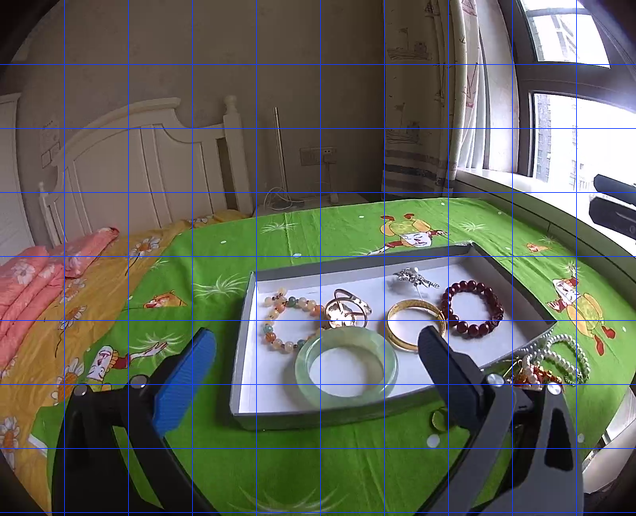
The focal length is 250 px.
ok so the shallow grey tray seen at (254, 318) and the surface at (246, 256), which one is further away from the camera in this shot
The surface at (246, 256).
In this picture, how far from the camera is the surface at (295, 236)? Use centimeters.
~42.2 cm.
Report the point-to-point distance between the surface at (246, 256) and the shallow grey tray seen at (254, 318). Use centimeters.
~15.6 cm.
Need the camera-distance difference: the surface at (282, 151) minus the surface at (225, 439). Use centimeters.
~93.6 cm.
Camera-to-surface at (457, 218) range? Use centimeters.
~44.8 cm.
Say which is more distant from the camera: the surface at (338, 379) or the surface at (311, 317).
The surface at (311, 317).
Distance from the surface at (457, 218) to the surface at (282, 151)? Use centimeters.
~88.6 cm.
